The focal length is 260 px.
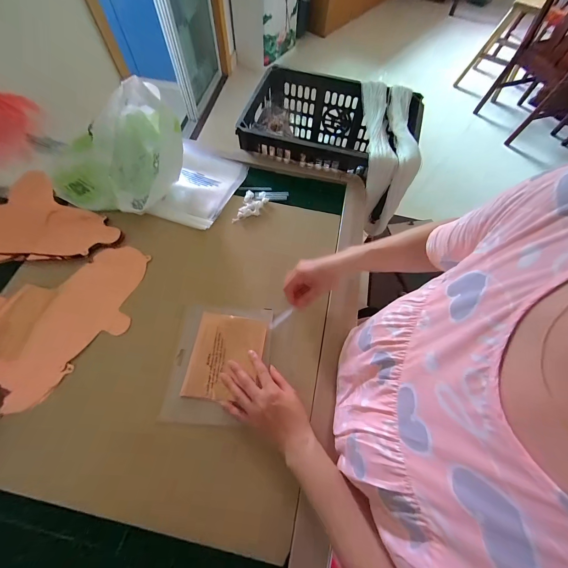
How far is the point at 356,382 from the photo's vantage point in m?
0.37

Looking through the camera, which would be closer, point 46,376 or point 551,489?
point 551,489

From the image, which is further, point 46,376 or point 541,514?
point 46,376

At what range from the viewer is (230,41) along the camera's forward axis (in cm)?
201.0

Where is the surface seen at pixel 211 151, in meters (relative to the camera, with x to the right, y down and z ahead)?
(-0.181, -0.333, 0.657)

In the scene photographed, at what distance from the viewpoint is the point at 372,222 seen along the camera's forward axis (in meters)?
0.76

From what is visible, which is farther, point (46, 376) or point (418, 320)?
point (46, 376)

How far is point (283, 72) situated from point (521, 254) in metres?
0.81

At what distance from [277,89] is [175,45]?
1424 millimetres

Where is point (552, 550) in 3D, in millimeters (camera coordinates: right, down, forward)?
(146, 145, 142)

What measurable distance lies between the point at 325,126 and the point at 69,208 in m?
0.76

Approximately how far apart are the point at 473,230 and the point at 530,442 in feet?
0.73

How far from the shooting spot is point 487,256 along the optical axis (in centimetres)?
25.0

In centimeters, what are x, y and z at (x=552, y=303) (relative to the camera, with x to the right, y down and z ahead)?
(18.6, 1.3, 18.1)

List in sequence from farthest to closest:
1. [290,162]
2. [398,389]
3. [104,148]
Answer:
[290,162] → [104,148] → [398,389]

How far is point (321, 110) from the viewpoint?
82.8cm

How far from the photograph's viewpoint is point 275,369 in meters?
0.44

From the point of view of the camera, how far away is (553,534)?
0.14 meters

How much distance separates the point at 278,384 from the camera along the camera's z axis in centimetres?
40.7

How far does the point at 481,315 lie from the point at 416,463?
0.454ft

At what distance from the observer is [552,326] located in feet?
0.58

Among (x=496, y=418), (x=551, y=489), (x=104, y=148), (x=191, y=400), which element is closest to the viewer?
(x=551, y=489)

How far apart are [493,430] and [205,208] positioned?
22.79 inches
